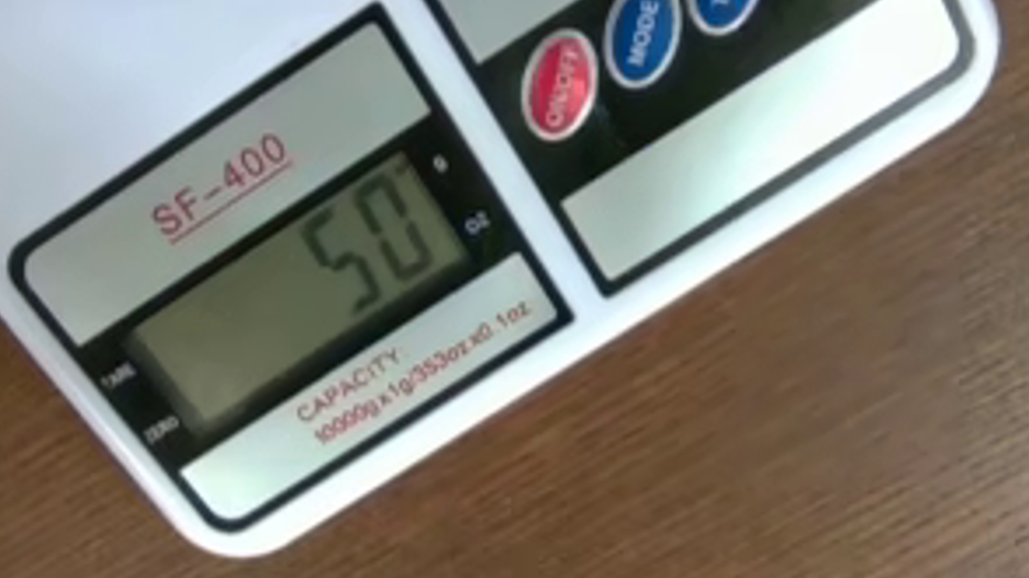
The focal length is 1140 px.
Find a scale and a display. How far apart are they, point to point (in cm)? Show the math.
Scale: at (337, 96), depth ≈ 16.6 cm
Display: at (365, 250), depth ≈ 17.5 cm
Difference in the image plane ≈ 2.1 cm
Depth difference = 17.5 - 16.6 = 0.9 cm
Distance = √(difference in the image plane² + depth difference²) = √(2.1² + 0.9²) = 2.3 cm
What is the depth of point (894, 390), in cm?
20.4
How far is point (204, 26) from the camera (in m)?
0.161
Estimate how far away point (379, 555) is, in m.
0.207
